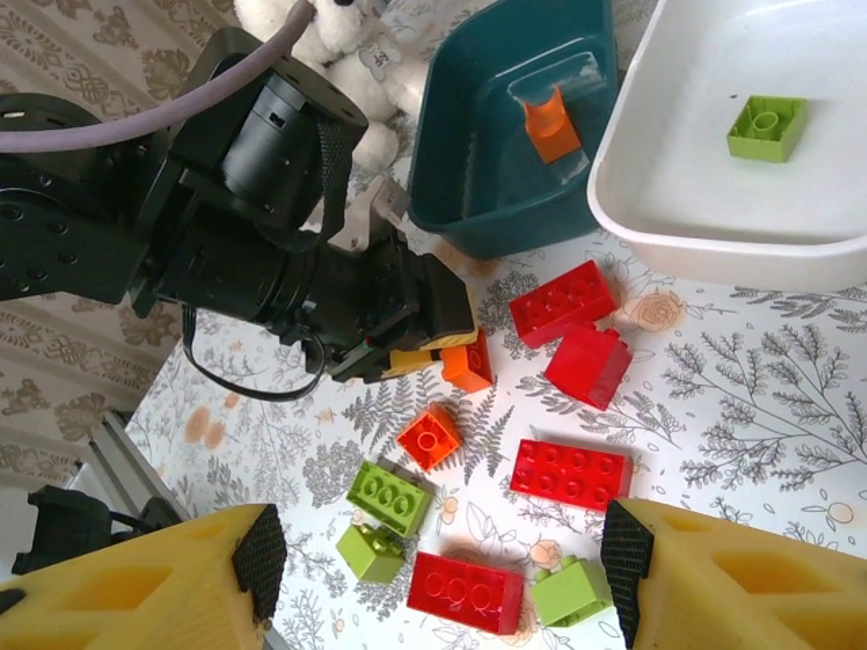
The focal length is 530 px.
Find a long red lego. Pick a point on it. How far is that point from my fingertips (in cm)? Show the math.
Where the fingertips would meet: pixel (444, 526), depth ~ 9.3 cm
Long red lego: pixel (470, 595), depth ~ 29.4 cm
Forward = object depth - fingertip depth = 29.4 - 9.3 = 20.1 cm
Right of the fingertips ~ 1.7 cm
Down from the fingertips ~ 11.6 cm
Distance = sqrt(forward**2 + right**2 + down**2) = sqrt(20.1**2 + 1.7**2 + 11.6**2) = 23.3 cm
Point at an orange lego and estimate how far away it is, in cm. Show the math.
Position in the image: (552, 132)
Edges: (530, 134), (570, 117)
Size in pixels = sqrt((570 - 530)**2 + (134 - 117)**2) = 43 px
True size ~ 3.2 cm
Depth = focal length * true size / size in pixels = 530 * 3.2 / 43 = 39.4 cm
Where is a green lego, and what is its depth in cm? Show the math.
Position in the image: (768, 127)
Edges: (765, 160), (769, 96)
Size in pixels = sqrt((769 - 765)**2 + (160 - 96)**2) = 64 px
True size ~ 3.9 cm
Depth = focal length * true size / size in pixels = 530 * 3.9 / 64 = 32.3 cm
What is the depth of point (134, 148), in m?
0.23
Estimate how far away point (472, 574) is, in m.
0.30
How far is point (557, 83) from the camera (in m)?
0.47
